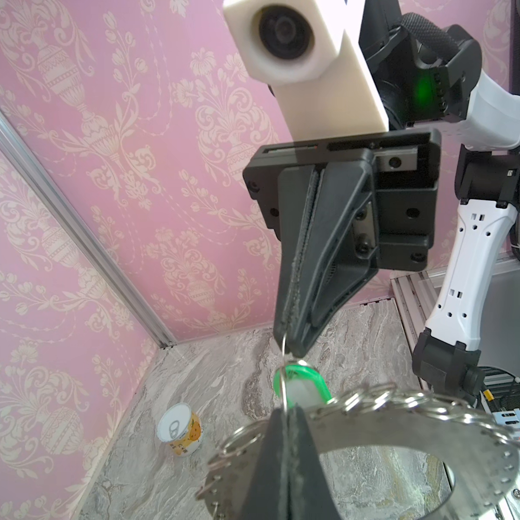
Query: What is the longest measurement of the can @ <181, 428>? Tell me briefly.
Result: around 96 mm
